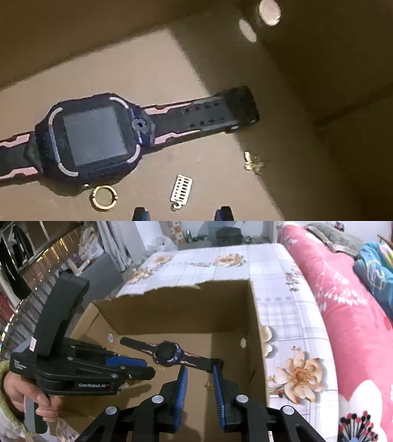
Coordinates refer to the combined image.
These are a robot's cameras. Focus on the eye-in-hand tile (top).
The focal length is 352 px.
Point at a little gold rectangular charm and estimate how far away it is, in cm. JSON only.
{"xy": [182, 193], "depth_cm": 18.8}
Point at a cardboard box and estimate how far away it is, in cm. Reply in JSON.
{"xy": [360, 47], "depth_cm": 17.7}
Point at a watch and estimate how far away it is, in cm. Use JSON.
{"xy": [91, 142], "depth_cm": 16.6}
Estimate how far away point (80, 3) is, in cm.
14.2
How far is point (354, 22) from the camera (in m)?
0.172
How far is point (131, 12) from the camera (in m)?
0.178
